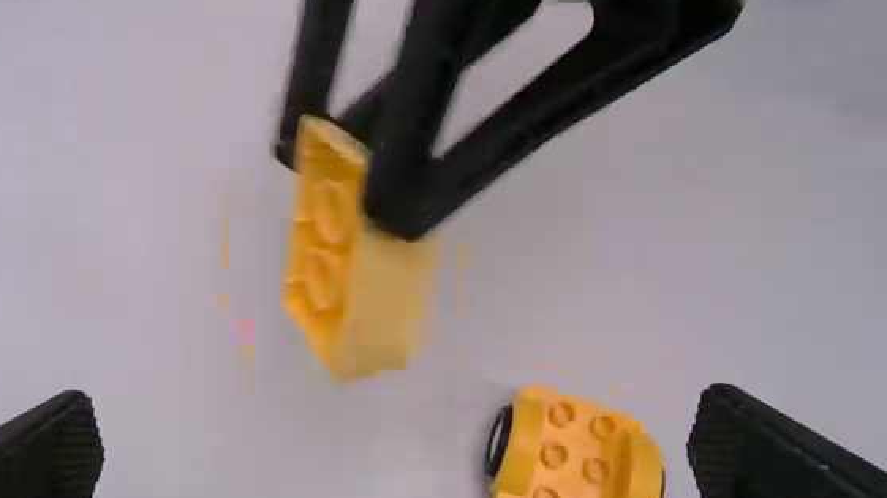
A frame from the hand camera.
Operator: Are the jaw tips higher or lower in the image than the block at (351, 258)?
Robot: In the image, the jaw tips appear lower than the block at (351, 258).
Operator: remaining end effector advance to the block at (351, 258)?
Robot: 0.030 m along the approach axis.
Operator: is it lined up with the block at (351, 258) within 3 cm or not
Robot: yep
